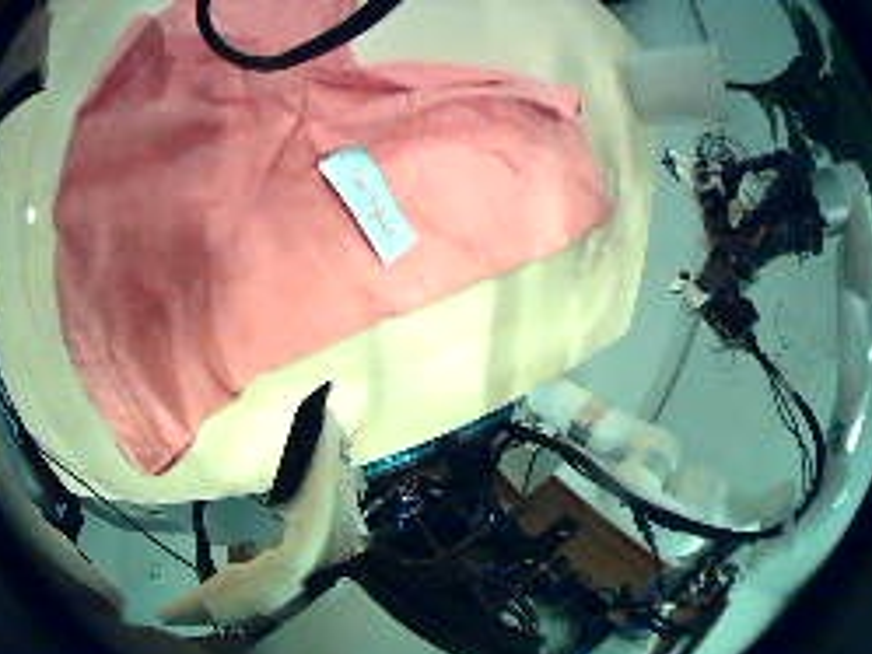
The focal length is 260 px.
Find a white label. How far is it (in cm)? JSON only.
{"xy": [351, 169], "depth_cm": 17.9}
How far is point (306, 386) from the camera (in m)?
0.231
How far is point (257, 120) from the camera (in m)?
0.129
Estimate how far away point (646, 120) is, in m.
0.408
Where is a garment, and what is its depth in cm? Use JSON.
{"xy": [215, 264], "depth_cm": 14.1}
